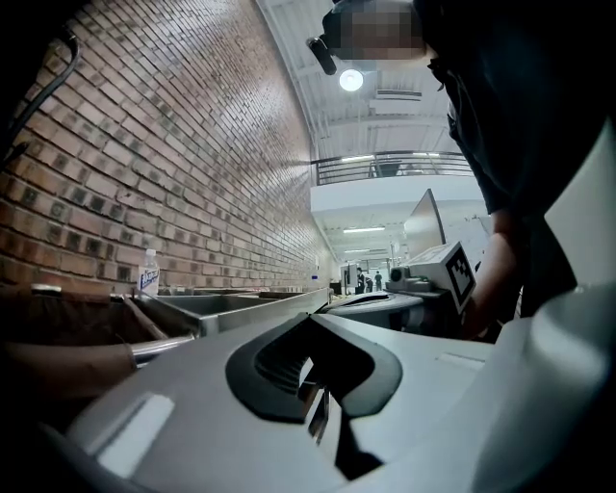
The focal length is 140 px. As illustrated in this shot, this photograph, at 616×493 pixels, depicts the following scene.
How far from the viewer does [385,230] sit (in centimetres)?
415.1

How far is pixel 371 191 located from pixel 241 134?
256.1 cm

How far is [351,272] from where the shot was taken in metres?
5.211

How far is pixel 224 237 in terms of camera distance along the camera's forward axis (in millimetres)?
740

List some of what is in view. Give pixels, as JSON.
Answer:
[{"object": "brick wall", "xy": [173, 164]}]

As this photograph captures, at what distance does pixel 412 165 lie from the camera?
2.764 meters

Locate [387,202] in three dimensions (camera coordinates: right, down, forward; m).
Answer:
(1.564, -0.823, 2.565)

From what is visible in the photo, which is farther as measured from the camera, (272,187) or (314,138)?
(314,138)

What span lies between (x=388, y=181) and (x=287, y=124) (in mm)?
2193

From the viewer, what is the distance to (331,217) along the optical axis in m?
3.259

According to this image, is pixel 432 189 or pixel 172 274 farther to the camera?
pixel 432 189

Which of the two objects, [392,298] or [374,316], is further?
[392,298]

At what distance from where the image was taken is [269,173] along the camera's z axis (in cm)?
127.7

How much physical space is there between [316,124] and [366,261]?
494.9 centimetres

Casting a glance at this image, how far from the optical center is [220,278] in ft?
2.254

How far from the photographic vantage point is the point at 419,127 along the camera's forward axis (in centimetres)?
330.6

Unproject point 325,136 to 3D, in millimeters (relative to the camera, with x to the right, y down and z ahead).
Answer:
(604, -3509, 4034)

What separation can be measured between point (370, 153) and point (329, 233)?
97.84 inches
